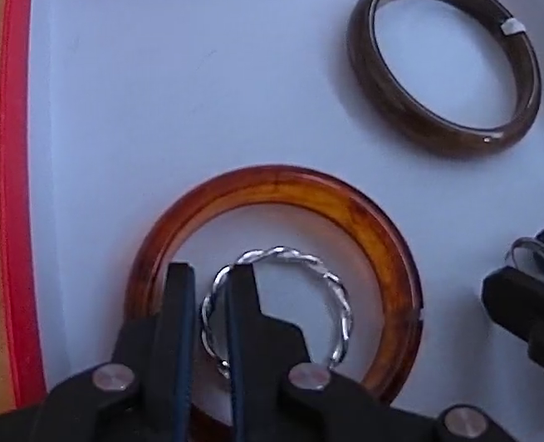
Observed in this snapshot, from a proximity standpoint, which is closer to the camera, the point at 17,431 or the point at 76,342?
the point at 17,431

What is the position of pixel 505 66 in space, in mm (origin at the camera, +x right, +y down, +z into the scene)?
(89, -55, 172)

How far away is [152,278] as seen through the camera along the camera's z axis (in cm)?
12.1

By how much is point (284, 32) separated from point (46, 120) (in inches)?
3.18

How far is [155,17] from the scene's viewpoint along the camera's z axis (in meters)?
0.151

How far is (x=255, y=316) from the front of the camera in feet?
0.334

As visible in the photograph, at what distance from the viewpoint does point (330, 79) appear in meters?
0.155

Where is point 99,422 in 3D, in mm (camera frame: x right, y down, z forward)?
(-25, 32, 71)

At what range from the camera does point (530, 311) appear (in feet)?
0.405

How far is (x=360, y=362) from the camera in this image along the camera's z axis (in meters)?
0.129

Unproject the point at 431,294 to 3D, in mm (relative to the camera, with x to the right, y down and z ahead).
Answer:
(45, 21, 138)

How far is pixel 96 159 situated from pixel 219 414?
7.4cm

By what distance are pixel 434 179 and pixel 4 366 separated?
129mm

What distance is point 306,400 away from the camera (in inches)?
3.12

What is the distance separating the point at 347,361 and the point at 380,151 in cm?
6.2

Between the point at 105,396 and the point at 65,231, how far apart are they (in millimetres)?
59

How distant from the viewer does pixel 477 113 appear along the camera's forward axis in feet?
0.530

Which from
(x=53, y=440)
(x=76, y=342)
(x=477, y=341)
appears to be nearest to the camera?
(x=53, y=440)

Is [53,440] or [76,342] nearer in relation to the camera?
[53,440]

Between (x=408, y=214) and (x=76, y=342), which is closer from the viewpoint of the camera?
(x=76, y=342)

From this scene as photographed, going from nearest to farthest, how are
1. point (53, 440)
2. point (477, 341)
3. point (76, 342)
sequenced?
point (53, 440) → point (76, 342) → point (477, 341)

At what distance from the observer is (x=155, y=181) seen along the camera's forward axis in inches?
5.18

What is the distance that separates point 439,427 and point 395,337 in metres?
0.052
